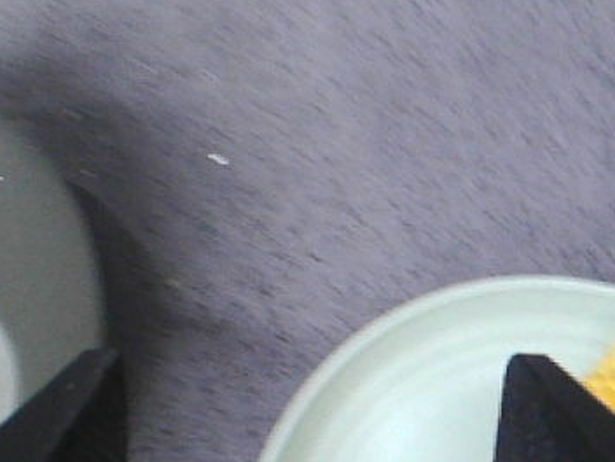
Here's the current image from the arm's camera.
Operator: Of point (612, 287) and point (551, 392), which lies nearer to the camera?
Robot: Point (551, 392).
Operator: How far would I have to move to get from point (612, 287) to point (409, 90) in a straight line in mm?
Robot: Around 125 mm.
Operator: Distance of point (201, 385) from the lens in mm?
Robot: Around 335 mm.
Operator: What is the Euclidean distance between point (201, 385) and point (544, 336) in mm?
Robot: Around 130 mm.
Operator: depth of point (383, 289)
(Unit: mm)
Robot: Around 331 mm.
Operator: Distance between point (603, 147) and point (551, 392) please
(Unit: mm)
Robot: Around 247 mm.
